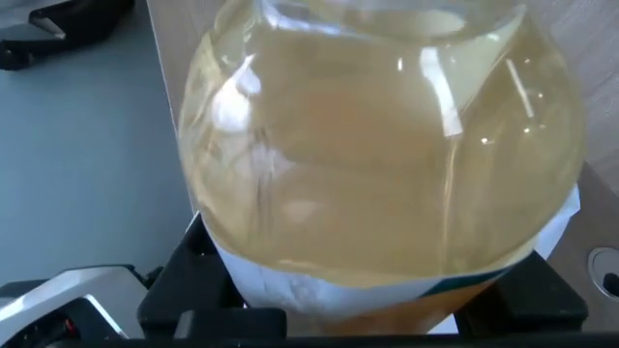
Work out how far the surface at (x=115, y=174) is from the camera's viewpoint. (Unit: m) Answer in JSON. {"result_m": 0.998}
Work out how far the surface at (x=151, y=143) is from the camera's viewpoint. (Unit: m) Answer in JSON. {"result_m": 1.065}
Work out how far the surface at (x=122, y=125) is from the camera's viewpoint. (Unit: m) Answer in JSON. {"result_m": 1.091}
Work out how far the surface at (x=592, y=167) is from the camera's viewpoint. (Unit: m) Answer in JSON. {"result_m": 0.321}
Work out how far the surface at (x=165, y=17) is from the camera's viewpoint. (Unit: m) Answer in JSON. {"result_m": 0.424}
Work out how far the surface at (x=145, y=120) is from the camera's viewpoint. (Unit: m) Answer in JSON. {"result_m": 1.110}
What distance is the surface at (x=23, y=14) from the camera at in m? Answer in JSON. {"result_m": 1.067}
